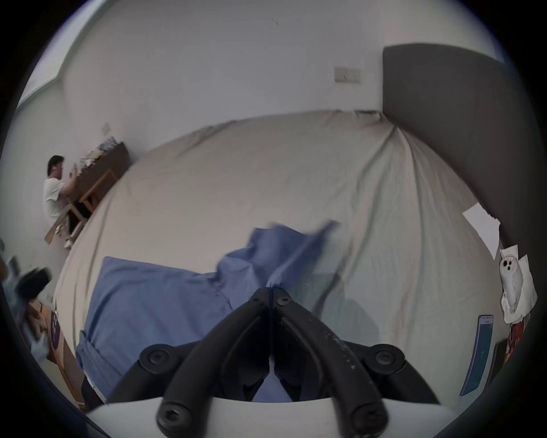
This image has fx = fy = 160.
How much distance separates the camera from the point at (214, 126)? A rough figure will do. -> That's 98 centimeters.
Could you work out the distance between the point at (253, 155) and the point at (389, 202)? A rough figure will do. -> Roughly 44 centimeters in a straight line.
Please tell me the depth of the point at (389, 202) as seen from the camera. A rough figure will do. -> About 30 centimeters from the camera.
The point at (382, 125) from the point at (155, 231), distance? A rough figure will do. -> 105 centimeters
How distant is the point at (322, 190) from the point at (369, 309)? A rough figure will do. -> Best guess: 26 centimeters.
